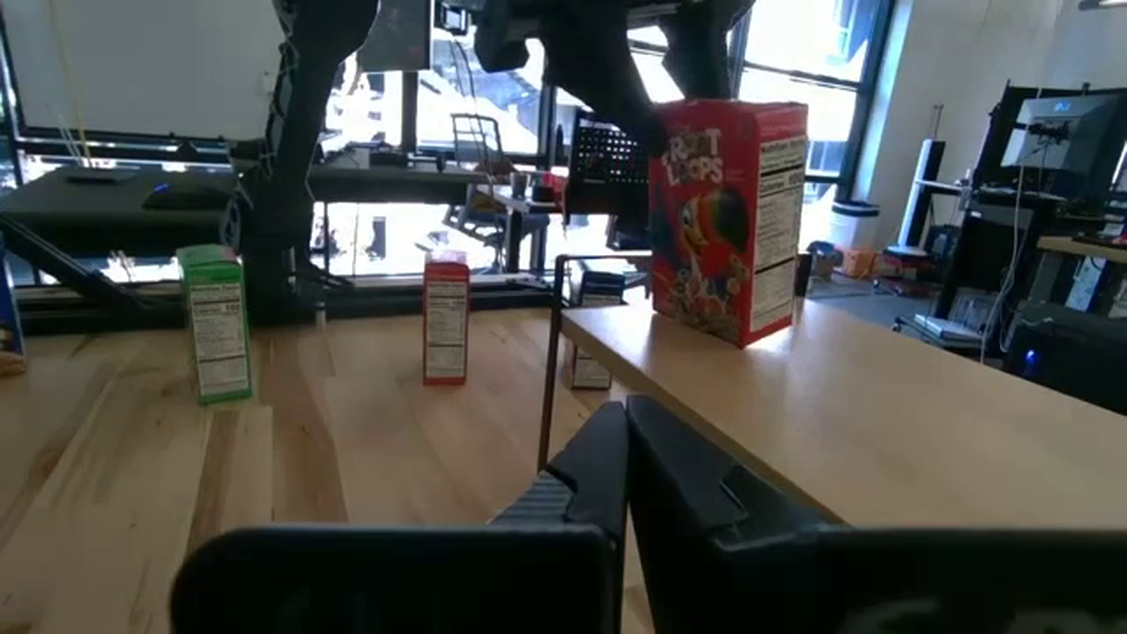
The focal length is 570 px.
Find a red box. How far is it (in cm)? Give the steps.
Location: (729, 169)
Endpoints: (719, 336), (730, 102)
Apparent span = √((730 − 719)² + (336 − 102)²) = 234 px
Real span ≈ 12.1 cm
Distance from the camera = focal length × real span ÷ apparent span = 570 × 12.1 ÷ 234 = 29.5 cm
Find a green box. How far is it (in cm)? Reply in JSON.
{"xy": [208, 266], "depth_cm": 45.8}
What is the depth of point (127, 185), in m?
1.147
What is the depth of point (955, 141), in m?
4.349
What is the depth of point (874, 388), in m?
0.267
